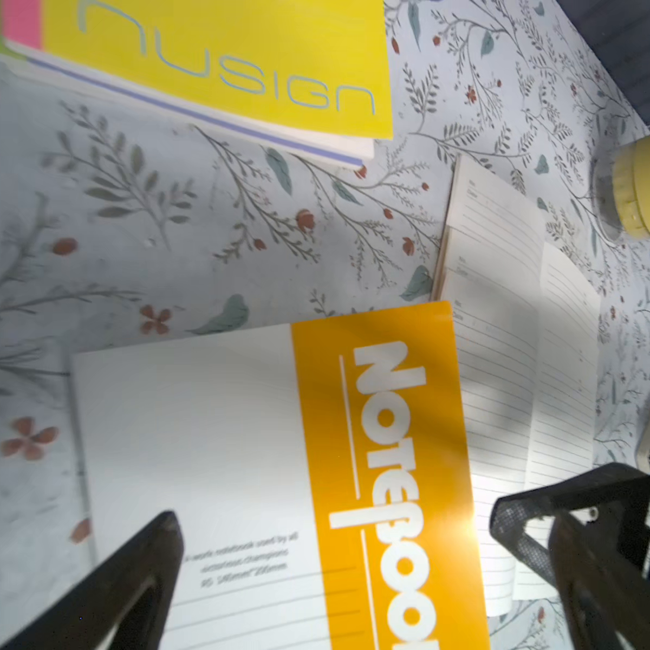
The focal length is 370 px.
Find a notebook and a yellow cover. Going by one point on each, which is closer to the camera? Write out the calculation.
Notebook: pixel (221, 452), depth ≈ 13.7 cm
Yellow cover: pixel (279, 62), depth ≈ 16.4 cm
Comparison: 13.7 < 16.4
Closer: notebook
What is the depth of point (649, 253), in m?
0.572
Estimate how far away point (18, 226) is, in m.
0.127
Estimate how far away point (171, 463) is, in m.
0.140
